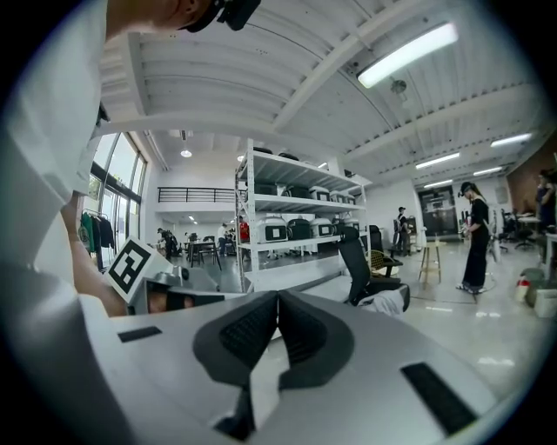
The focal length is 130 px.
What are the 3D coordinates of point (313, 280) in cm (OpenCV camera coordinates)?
(33.2, 54.9, 121.0)

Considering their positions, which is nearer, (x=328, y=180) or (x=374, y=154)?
(x=328, y=180)

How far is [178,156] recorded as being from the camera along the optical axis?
16.783 ft

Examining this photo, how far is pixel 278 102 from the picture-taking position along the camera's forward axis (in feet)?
4.820

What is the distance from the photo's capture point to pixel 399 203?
12.388 feet

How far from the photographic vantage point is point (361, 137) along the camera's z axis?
214.5cm

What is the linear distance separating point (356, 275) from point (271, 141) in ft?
7.507

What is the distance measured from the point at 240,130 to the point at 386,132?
273.0 cm

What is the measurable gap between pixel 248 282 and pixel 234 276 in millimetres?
1584

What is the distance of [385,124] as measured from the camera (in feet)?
5.449

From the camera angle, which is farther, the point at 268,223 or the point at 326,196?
the point at 326,196

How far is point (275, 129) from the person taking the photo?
1807mm

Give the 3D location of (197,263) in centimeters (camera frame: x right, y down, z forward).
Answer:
(-273.2, 130.5, 383.8)

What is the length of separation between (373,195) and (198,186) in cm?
818.5

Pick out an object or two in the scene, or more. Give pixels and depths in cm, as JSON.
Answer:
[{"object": "garment", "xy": [388, 301], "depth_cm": 37.1}]

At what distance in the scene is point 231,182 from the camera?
6.622 metres

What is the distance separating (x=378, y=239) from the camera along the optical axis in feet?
7.402

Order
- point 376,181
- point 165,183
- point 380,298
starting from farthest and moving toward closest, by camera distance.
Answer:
point 165,183
point 376,181
point 380,298
